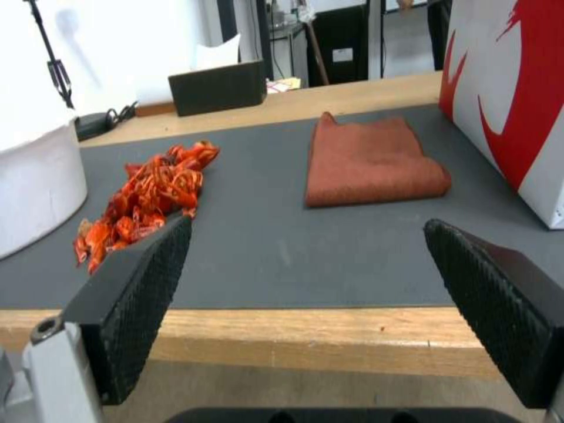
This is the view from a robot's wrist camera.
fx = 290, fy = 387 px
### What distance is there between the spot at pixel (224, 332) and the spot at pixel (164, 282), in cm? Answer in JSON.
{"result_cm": 12.2}

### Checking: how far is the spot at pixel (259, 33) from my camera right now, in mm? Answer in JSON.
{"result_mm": 1183}

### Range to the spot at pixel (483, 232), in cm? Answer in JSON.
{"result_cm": 24.7}

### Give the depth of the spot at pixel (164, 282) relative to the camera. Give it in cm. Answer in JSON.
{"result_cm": 10.0}

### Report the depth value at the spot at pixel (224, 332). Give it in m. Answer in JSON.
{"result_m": 0.212}

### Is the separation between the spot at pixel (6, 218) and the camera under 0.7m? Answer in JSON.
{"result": true}

